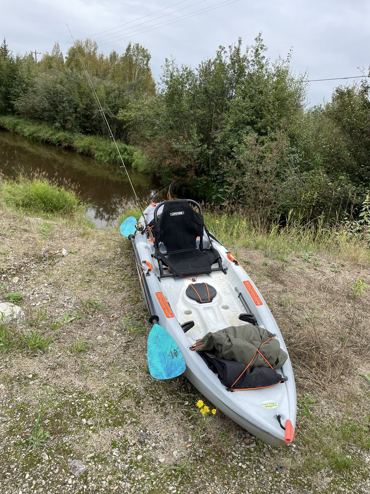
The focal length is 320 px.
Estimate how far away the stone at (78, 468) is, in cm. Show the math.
Edge pixels: (71, 460), (82, 474)
Physical size ≈ 11.6 cm
Size in pixels = sqrt((82 - 71)^2 + (474 - 460)^2) = 18 px
Distance = focal length * physical size / size in pixels = 320 * 11.6 / 18 = 206.2 cm
